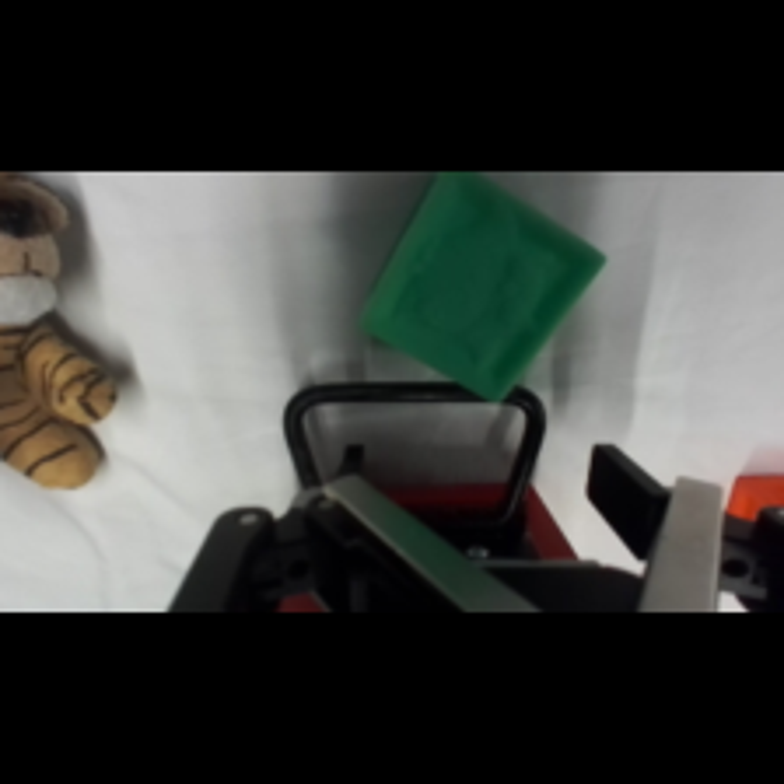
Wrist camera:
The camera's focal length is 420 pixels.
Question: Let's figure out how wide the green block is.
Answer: It measures about 2.3 in.

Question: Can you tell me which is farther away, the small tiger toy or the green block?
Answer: The small tiger toy is further.

